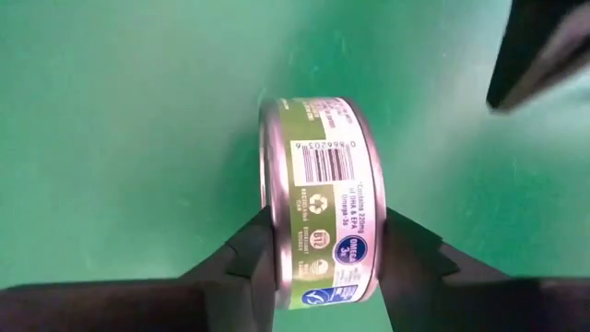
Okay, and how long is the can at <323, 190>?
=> About 7.0 centimeters.
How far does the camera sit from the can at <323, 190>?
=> About 8.7 centimeters.
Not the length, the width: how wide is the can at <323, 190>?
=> About 3.5 centimeters.
